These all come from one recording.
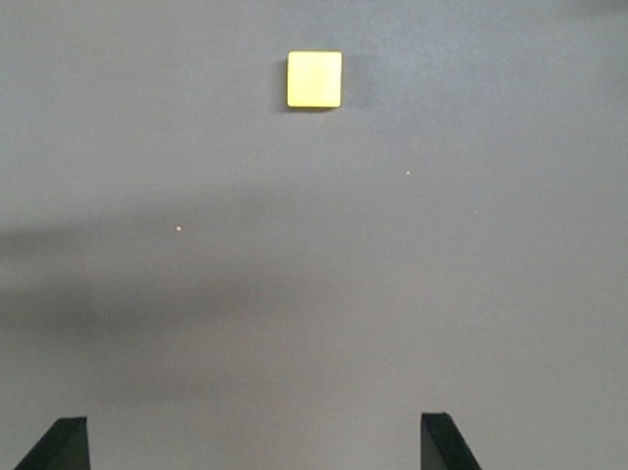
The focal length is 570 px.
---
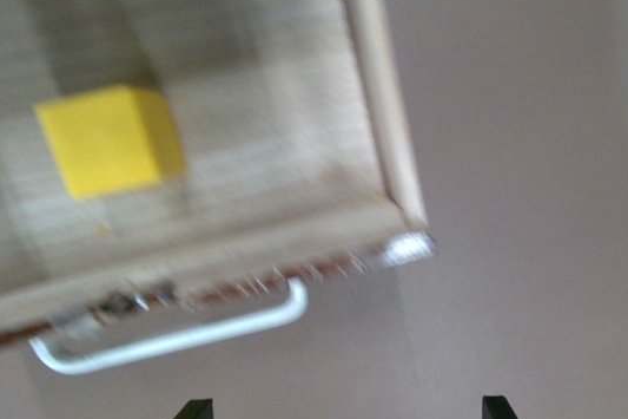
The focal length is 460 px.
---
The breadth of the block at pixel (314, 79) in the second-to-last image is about 0.053 m.
